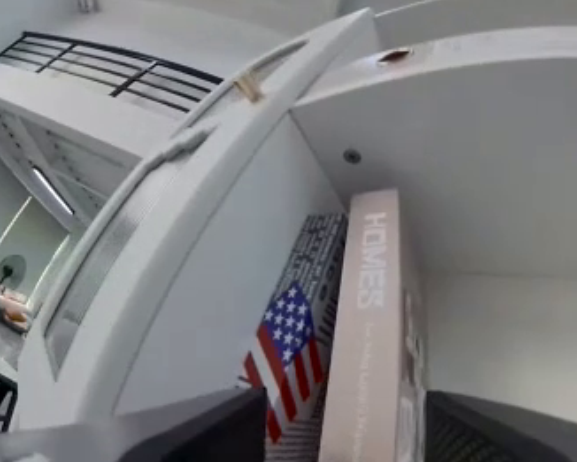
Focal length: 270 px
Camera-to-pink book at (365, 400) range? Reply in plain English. 0.112 meters from the camera.
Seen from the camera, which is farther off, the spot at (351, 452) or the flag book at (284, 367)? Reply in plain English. The flag book at (284, 367) is farther.
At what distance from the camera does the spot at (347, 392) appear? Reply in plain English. That's 0.120 meters.
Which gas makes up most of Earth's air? Nitrogen
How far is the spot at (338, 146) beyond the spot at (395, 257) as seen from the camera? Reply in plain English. The spot at (338, 146) is 0.066 meters farther back.
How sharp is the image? It is somewhat soft, with small text hard to read.
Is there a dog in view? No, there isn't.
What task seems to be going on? Handling books on a shelf
